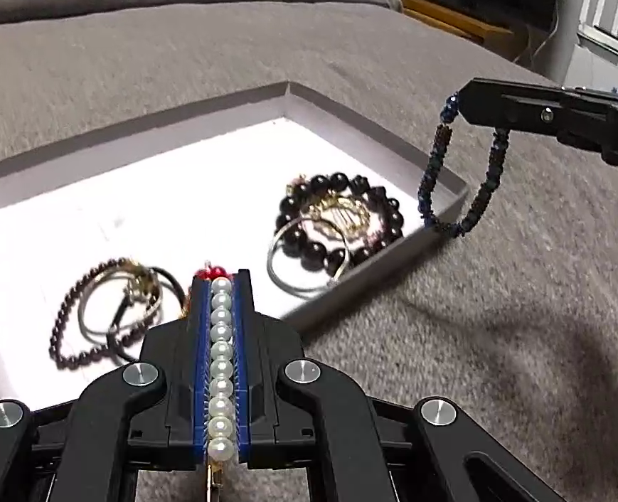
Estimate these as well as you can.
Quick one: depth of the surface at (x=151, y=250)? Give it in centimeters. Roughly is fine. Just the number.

24

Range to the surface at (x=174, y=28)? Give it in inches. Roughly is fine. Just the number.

23

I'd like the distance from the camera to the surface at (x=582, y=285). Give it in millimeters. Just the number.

283

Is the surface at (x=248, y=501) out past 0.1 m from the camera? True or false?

True.

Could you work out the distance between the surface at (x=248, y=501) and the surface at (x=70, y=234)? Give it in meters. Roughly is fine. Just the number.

0.19

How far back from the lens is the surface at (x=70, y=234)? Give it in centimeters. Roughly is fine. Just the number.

24

